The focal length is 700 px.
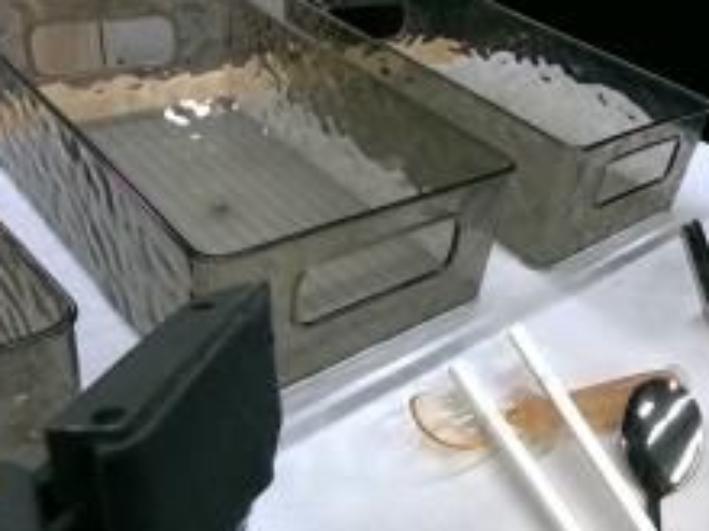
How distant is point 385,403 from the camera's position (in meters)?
0.290

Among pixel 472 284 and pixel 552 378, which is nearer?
pixel 552 378

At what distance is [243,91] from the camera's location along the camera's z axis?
0.489 m

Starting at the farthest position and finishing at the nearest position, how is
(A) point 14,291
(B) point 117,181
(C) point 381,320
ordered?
(C) point 381,320
(B) point 117,181
(A) point 14,291

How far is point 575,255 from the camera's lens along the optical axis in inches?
15.48

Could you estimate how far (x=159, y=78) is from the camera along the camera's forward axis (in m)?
0.476

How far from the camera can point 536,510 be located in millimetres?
251

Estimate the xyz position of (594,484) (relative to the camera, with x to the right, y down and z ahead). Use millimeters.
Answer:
(94, 86, 261)

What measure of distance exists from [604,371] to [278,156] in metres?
0.240

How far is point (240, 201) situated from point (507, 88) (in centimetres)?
24.8

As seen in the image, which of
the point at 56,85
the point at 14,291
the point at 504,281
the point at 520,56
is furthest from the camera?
the point at 520,56

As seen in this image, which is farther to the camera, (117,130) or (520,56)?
(520,56)

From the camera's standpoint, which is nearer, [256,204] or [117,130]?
[256,204]

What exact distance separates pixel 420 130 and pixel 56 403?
211 millimetres

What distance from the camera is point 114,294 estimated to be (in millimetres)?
317

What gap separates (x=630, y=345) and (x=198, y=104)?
324 mm

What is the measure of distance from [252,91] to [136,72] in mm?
69

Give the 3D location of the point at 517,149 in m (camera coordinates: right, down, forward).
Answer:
(0.085, -0.061, 0.358)

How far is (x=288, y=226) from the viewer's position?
1.262 ft

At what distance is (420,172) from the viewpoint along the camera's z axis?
1.193 feet

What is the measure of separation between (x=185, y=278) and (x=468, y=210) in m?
0.121

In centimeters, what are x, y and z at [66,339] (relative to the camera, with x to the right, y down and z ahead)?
(-7.6, 2.0, 20.6)

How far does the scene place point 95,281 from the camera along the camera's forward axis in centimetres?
33.5
